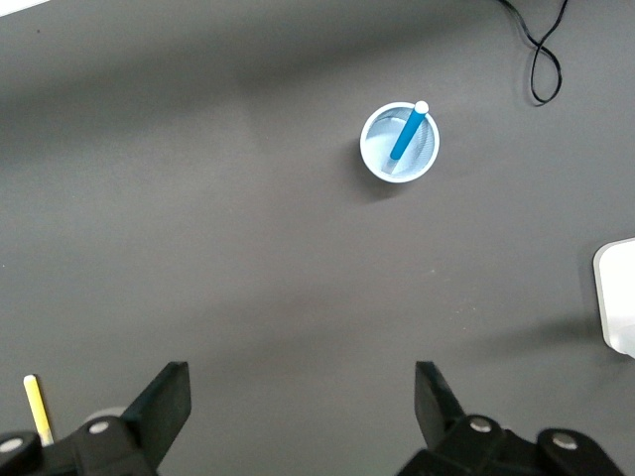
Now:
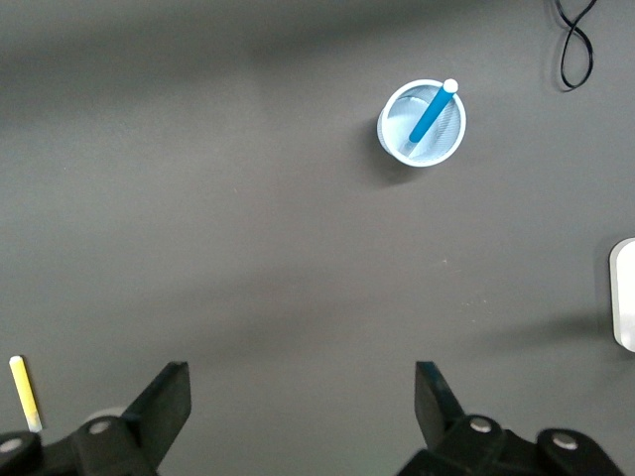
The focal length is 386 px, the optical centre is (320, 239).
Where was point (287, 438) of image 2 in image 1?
[289, 449]
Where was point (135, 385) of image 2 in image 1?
hidden
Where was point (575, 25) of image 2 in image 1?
[542, 44]
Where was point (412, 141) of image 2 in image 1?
[393, 158]
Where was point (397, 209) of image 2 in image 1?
[384, 223]
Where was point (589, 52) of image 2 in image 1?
[557, 68]
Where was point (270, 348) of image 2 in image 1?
[269, 361]
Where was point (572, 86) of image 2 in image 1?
[544, 101]
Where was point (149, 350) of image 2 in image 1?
[154, 366]
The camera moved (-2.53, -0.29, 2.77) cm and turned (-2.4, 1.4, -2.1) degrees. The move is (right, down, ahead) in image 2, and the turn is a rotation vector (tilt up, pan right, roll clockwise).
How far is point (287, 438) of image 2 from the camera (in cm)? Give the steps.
Same point in image 1: (289, 449)
Lens distortion: small
Without the rotation = (289, 449) rotated by (2.4, -1.4, 2.1) degrees = (273, 428)
Parallax in x = 273 - 287 = -14 px
Pixels from centre = 273 - 320 = -47 px
Depth = (focal length * move right - pixels from centre * move ahead) / parallax = (386 * (-2.53) - (-47) * 2.77) / (-14) = (-976.58 - (-130.19)) / (-14) = -846.39 / (-14) = 60.5 cm
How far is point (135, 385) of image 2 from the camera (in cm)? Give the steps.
Same point in image 1: hidden, so can't triangulate
Depth by eye: about 60.1 cm
